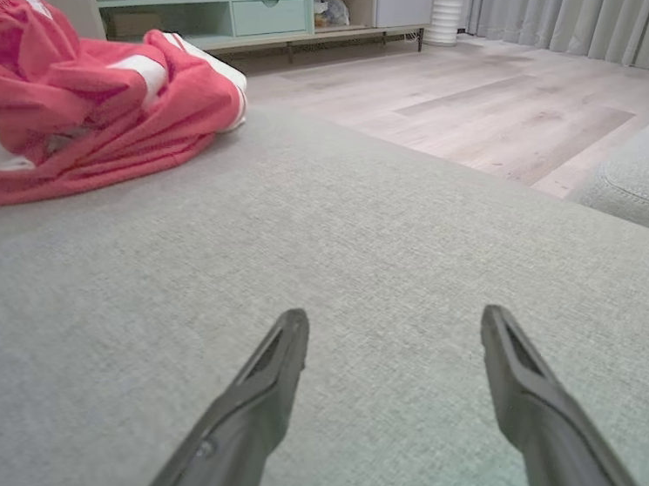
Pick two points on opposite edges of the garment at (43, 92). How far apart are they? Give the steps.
Real size ≈ 12.1 cm
Edges: (41, 199), (46, 4)
Apparent size = √((46 - 41)² + (199 - 4)²) = 195 px
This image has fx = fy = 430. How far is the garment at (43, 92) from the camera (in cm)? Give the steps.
Distance from the camera = focal length × real size / apparent size = 430 × 12.1 / 195 = 26.7 cm
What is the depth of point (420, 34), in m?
2.816
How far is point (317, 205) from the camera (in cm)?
27.5
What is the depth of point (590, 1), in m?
2.979
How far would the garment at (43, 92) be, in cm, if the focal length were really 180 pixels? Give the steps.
Distance from the camera = focal length × real size / apparent size = 180 × 12.1 / 195 = 11.2 cm
